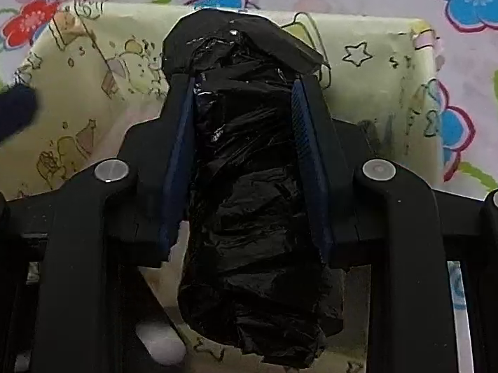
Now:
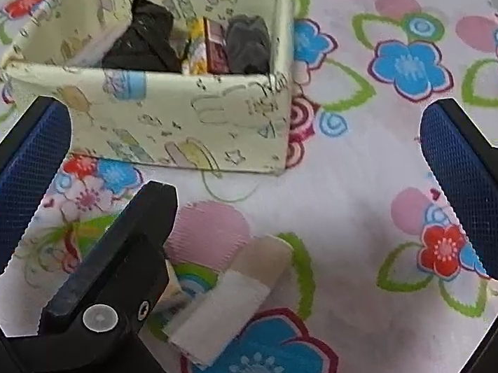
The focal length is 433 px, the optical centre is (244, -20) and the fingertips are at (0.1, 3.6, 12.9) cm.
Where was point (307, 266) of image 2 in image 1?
out of view
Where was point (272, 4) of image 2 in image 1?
[396, 96]
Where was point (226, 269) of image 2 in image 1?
out of view
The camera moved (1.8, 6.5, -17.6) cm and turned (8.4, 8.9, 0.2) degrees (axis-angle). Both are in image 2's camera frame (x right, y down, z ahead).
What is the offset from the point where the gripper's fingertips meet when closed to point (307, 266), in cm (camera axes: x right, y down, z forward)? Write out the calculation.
In image 1: out of view, so can't triangulate
Depth ≈ 22.3 cm
Right of the camera ≈ 3.9 cm
Down from the camera ≈ 17.8 cm
Offset = (right, down, depth) − fingertips = (3.9, 17.8, 22.3) − (0.1, 3.6, 12.9) = (3.8, 14.2, 9.4) cm
Would the fingertips close on that exact spot? no
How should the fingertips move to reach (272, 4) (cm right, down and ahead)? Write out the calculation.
In image 1: (396, 96)
Lens distortion: noticeable, but triangulation still works here
With the camera's turn undone = (396, 96) rotated by (-8.4, -8.9, -0.2) degrees = (330, 160)
Disparity in y = 160 − 4 = 156 px
Pixels from centre = 160 − (-20) = 180 px
Depth = (focal length × move down − pixels from centre × move ahead) / disparity = (433 × 6.5 − 180 × (-17.6)) / 156 = (2814.5 − (-3168)) / 156 = 5982.5 / 156 = 38.3 cm
Right of the camera = (x − centre x) × depth / focal length = (272 − 244) × 38.3 / 433 = 2.5 cm
Down from the camera = (y − centre y) × depth / focal length = (4 − (-20)) × 38.3 / 433 = 2.1 cm
Offset = (right, down, depth) − fingertips = (2.5, 2.1, 38.3) − (0.1, 3.6, 12.9) = (2.4, -1.5, 25.4) cm
Would the fingertips close on that exact spot? no
